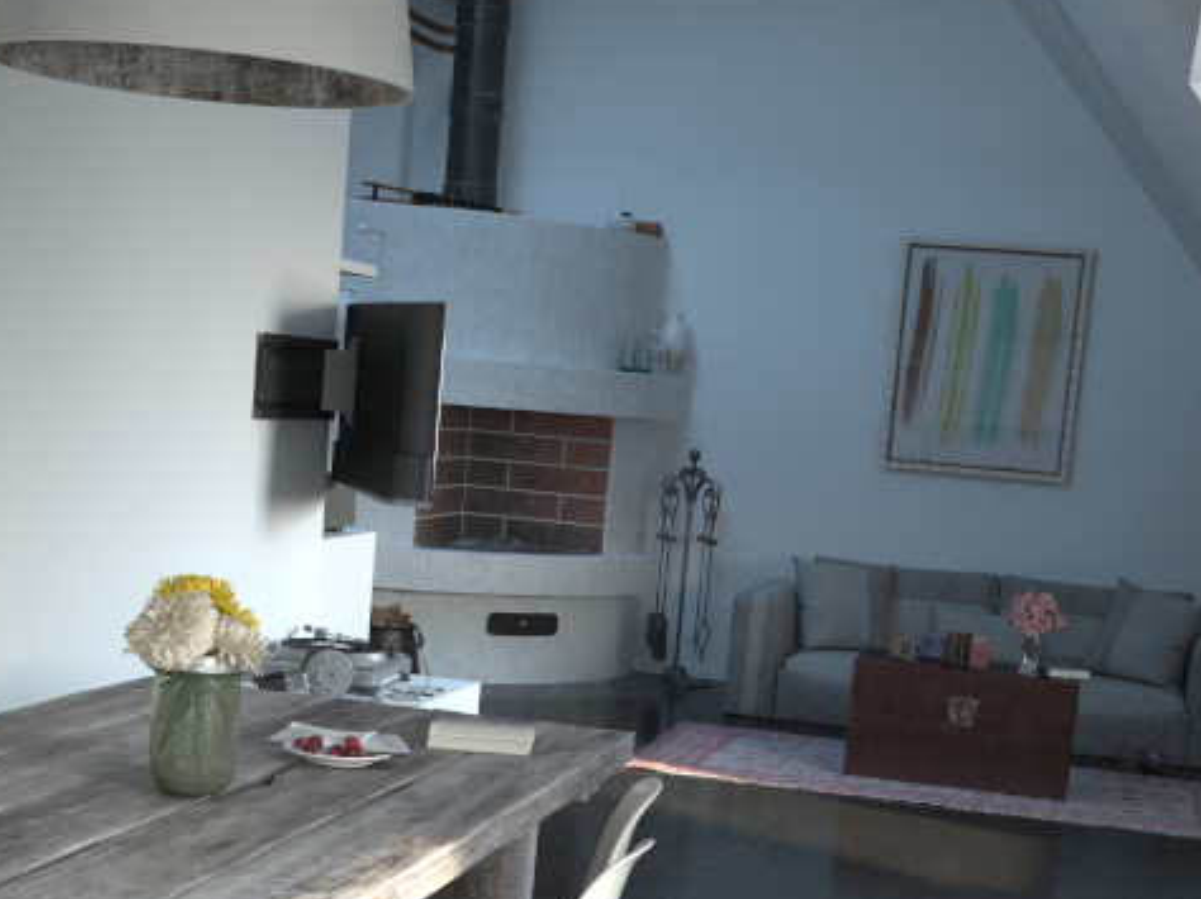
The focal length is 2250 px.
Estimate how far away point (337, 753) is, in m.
4.170
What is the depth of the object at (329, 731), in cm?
439.5
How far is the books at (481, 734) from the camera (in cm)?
453.5
